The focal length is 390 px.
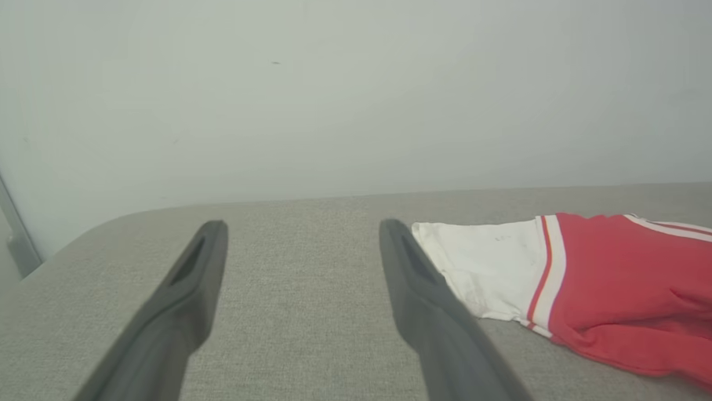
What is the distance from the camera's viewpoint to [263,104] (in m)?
0.646

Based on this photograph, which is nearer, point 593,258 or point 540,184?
point 593,258

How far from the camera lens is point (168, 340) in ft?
0.221

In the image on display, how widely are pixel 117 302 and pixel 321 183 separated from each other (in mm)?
430

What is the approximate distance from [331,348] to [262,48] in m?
0.505

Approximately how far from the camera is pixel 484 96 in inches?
25.28

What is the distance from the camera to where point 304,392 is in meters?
0.239

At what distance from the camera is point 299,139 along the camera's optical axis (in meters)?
0.673

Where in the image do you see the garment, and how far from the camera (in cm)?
[648,303], 25.6 cm

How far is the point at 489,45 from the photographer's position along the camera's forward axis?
0.608 m

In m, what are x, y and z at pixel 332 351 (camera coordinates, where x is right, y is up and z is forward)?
(-0.017, -0.106, 0.266)

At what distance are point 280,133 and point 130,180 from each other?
32.3 cm

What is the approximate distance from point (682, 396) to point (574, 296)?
7.7cm

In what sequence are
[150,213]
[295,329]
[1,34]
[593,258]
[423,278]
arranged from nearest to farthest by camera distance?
[423,278], [295,329], [593,258], [150,213], [1,34]

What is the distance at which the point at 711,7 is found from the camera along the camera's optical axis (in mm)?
587

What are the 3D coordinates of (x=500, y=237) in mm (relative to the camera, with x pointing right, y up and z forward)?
(137, -35, 379)

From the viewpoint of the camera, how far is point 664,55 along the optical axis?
61.6 centimetres

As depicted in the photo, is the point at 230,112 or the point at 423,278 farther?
the point at 230,112
